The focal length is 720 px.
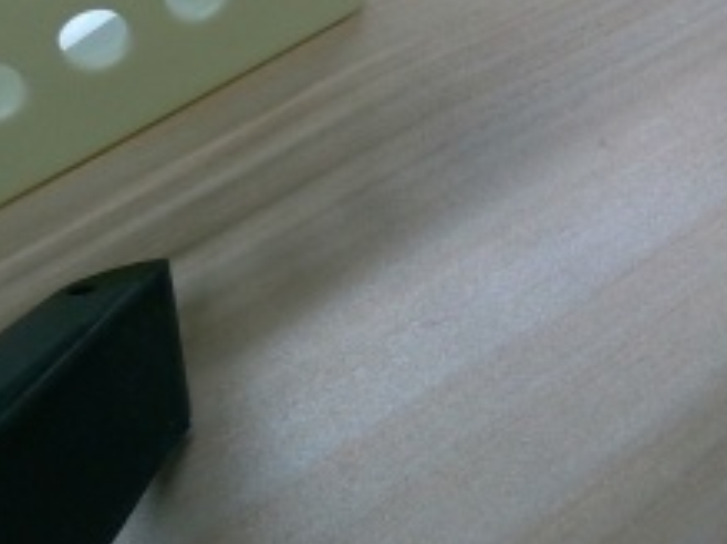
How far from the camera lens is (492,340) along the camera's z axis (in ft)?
0.330

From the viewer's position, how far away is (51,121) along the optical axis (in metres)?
0.109

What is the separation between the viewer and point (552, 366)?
98 mm

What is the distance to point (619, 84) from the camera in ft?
0.378

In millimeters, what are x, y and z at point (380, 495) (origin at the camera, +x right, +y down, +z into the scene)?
(2, 29, 94)

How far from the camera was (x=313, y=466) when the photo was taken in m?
0.097

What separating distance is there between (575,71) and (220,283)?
0.067 metres

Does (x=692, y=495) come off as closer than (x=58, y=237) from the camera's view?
Yes

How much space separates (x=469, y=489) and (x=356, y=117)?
6.1 centimetres

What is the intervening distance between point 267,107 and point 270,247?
2.6 cm

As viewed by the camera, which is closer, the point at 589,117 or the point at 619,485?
the point at 619,485

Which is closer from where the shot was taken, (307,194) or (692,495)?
(692,495)

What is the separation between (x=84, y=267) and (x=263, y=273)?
0.088 ft

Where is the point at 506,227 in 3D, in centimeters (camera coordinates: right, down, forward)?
(2.2, -0.7, 10.7)

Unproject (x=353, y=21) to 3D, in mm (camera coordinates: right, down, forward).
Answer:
(-2, -45, 127)

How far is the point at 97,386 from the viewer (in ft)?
0.241

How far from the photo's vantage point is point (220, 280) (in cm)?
11.0

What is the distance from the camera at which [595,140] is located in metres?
0.111

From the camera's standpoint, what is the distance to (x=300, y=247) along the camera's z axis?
0.110m

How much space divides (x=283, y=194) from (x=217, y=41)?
26 mm

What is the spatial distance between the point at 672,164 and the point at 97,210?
9.0 cm
